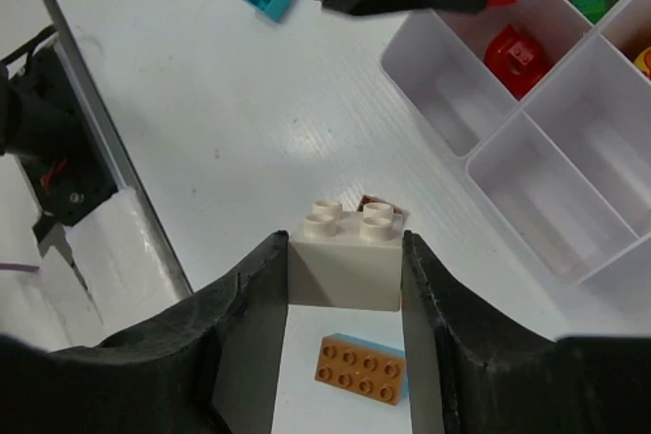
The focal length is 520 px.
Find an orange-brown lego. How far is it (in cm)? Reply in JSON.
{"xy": [361, 366], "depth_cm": 36.6}
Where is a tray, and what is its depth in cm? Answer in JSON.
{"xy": [562, 262], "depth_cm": 35.3}
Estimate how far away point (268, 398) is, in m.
0.113
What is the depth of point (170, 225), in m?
0.477
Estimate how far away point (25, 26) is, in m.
0.583
